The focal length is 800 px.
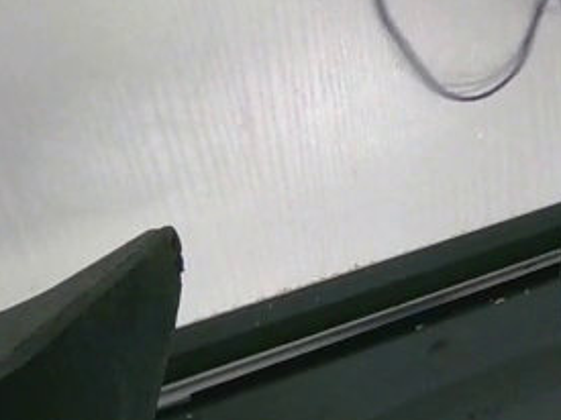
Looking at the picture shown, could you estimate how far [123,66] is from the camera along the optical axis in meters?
0.270

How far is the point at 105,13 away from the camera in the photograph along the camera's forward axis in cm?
26.1

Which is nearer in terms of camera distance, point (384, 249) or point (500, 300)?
point (384, 249)

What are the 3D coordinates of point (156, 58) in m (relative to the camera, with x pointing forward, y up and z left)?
(0.272, 0.051, 0.041)

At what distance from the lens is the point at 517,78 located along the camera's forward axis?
31.7 cm

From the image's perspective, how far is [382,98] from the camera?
303 mm

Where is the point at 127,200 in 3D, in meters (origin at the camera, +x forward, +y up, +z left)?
(0.289, 0.004, 0.053)

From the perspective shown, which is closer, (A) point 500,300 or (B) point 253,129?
(B) point 253,129

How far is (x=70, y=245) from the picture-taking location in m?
0.290

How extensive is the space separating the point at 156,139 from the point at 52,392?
7.60 inches

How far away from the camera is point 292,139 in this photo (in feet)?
0.979

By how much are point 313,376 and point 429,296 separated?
6.0 centimetres

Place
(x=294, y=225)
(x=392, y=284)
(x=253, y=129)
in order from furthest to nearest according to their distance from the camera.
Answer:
(x=392, y=284)
(x=294, y=225)
(x=253, y=129)

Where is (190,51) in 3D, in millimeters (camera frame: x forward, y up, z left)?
(274, 54, 30)

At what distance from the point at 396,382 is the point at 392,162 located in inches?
4.11

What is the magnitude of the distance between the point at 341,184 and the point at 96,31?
0.107 m

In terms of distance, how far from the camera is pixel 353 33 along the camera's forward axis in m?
0.289

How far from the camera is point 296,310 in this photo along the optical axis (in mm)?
330

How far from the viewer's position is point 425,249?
0.337 meters

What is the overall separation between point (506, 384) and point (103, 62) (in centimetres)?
23.9

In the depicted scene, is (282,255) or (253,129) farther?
(282,255)

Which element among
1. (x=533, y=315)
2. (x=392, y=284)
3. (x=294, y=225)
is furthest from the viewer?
(x=533, y=315)

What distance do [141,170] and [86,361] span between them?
7.26 inches
